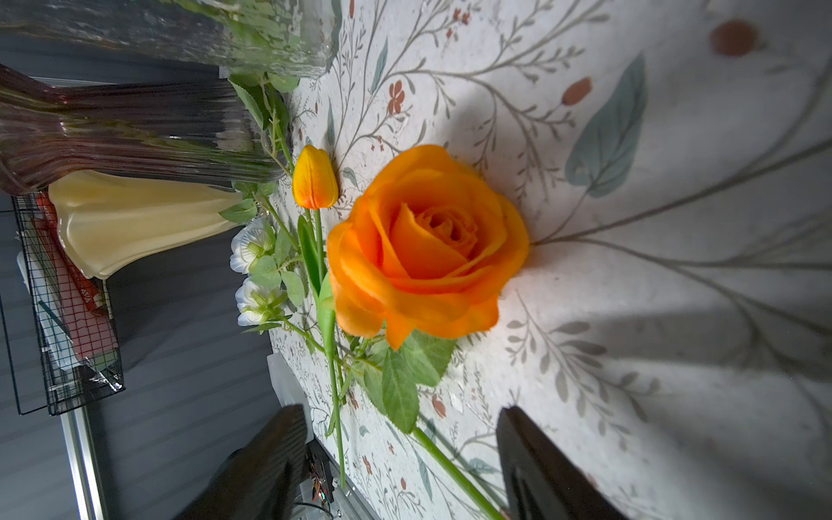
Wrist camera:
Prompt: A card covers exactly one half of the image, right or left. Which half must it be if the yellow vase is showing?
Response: right

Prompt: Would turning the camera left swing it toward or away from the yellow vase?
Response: toward

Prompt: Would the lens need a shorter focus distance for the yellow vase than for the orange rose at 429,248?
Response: no

